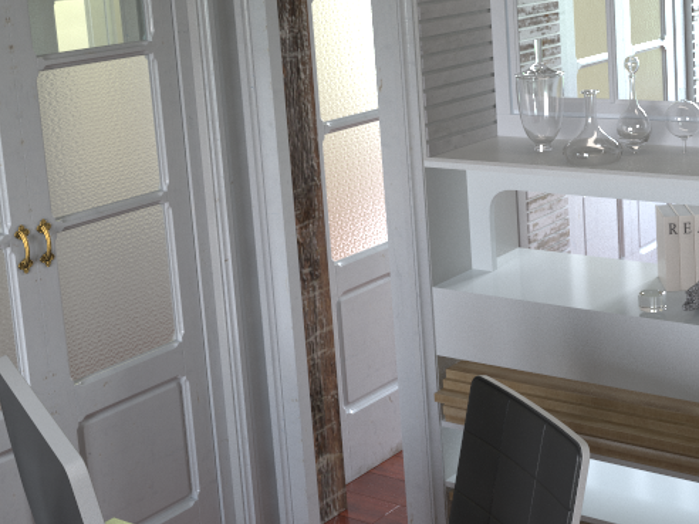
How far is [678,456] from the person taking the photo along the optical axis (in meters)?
2.99

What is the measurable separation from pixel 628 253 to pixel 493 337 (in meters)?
2.59

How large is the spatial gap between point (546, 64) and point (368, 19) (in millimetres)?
926

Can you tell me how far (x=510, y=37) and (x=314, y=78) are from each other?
2.51 ft

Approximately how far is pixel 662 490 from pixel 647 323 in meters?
0.58

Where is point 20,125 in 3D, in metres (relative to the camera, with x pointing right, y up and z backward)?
(-0.80, 0.33, -3.12)

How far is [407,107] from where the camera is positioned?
10.6 feet

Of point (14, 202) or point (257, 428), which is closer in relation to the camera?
point (14, 202)

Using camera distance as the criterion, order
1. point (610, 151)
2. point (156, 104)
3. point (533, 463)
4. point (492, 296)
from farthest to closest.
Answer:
point (156, 104)
point (492, 296)
point (610, 151)
point (533, 463)

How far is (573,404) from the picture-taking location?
10.4 feet

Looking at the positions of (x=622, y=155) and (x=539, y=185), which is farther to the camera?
(x=539, y=185)

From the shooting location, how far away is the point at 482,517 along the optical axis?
2468 mm

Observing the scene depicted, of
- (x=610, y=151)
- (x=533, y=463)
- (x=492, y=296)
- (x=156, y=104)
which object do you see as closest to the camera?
(x=533, y=463)

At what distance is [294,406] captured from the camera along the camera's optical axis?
3.79m

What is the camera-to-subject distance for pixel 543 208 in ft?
16.3

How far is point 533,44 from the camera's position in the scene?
3369mm

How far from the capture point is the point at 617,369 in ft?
9.99

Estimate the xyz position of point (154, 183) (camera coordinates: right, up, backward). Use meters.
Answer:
(-0.53, 0.22, -3.49)

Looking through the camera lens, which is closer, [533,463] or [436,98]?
[533,463]

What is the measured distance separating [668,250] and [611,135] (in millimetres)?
355

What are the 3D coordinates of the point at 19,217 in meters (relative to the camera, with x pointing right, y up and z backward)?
(-0.80, 0.11, -3.15)

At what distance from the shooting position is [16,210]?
3.14 m

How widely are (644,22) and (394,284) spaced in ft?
3.17
